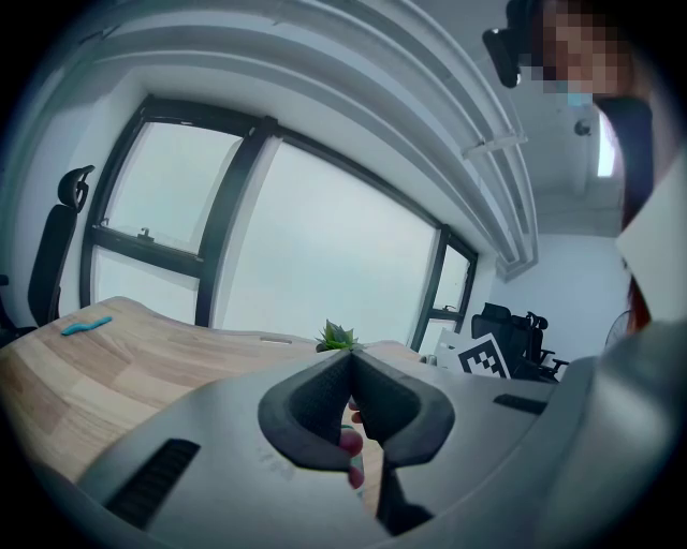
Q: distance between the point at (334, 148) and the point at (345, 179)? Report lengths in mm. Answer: ~214mm
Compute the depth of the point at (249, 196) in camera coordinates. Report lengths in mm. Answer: It's 774mm away.
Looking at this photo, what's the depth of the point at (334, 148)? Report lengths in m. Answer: It's about 0.876m away.
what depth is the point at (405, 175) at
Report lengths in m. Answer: 0.943m.
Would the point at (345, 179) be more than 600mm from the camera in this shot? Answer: yep
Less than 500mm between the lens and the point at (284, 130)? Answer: nope
